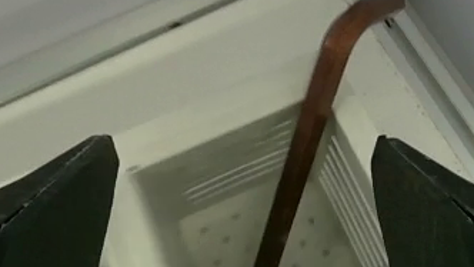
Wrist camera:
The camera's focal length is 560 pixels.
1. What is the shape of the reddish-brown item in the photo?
It is a long, thin bar with a bend near its upper end.
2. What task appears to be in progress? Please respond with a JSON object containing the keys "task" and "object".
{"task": "picking up an item from a white basket or placing it there", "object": "reddish-brown bent rod"}
3. Am I, at my fingertips, closer than 3.3 cm to the dark brown L-shaped hex key at pixel (289, 173)? Answer in JSON.
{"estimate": false}
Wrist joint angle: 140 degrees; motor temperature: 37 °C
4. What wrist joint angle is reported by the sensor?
140 degrees
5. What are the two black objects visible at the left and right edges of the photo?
Gripper fingers
